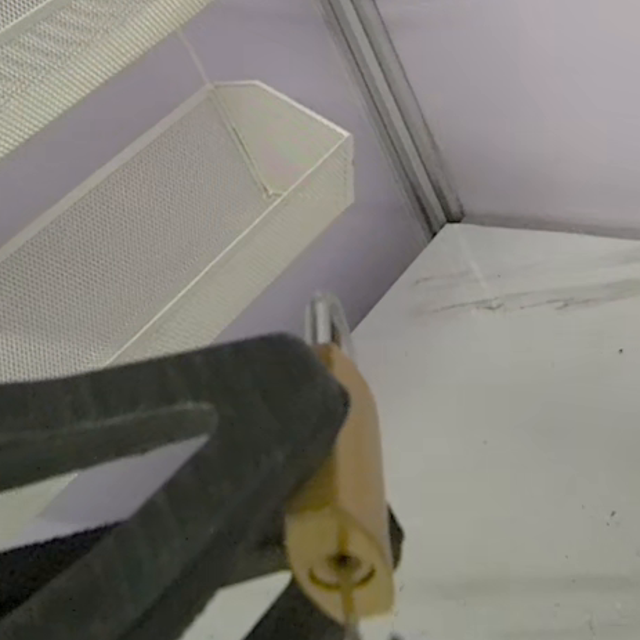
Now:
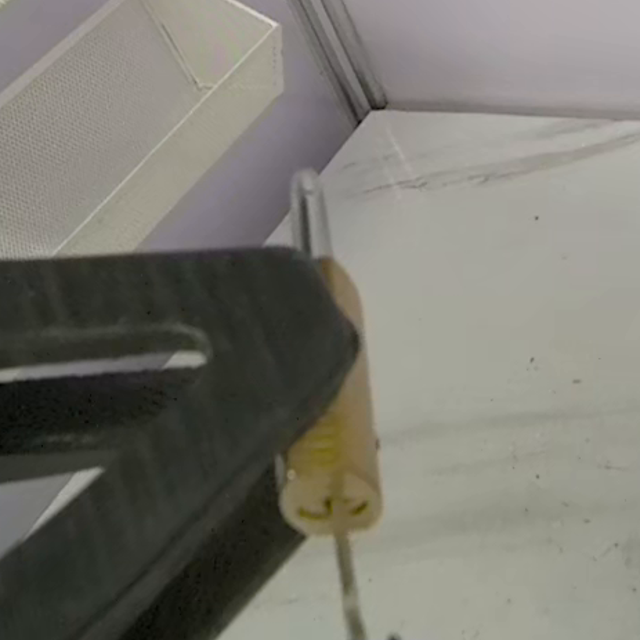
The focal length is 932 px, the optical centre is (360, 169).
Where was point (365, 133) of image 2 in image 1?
[439, 247]
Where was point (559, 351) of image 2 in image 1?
out of view
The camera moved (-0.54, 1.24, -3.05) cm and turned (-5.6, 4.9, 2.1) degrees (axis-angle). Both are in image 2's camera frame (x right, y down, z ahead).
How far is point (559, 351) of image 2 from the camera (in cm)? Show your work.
In image 1: out of view, so can't triangulate
Depth by eye ≈ 57.2 cm
